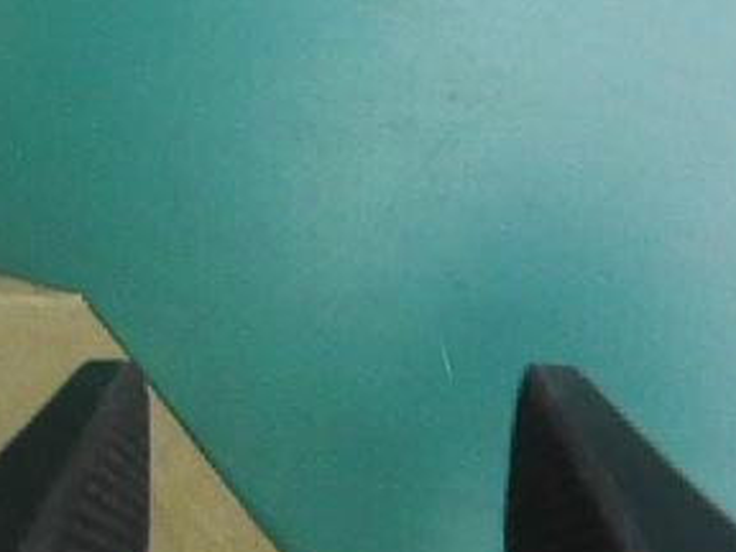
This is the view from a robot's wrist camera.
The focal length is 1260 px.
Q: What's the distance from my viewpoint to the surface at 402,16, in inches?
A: 10.5 inches.
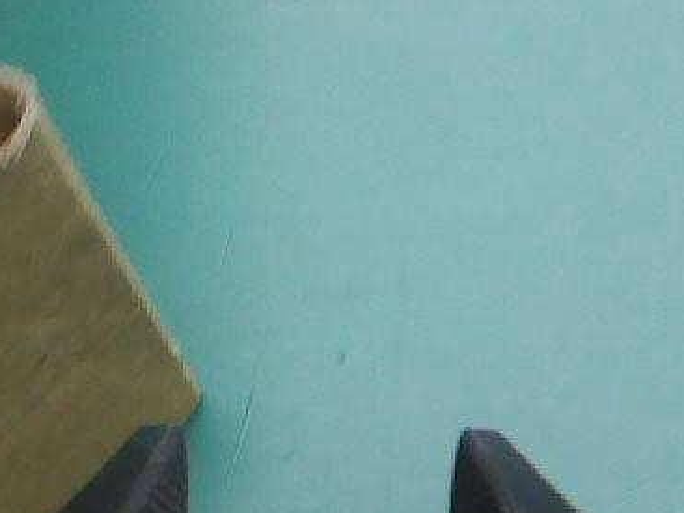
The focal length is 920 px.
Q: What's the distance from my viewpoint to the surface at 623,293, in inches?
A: 13.9 inches.
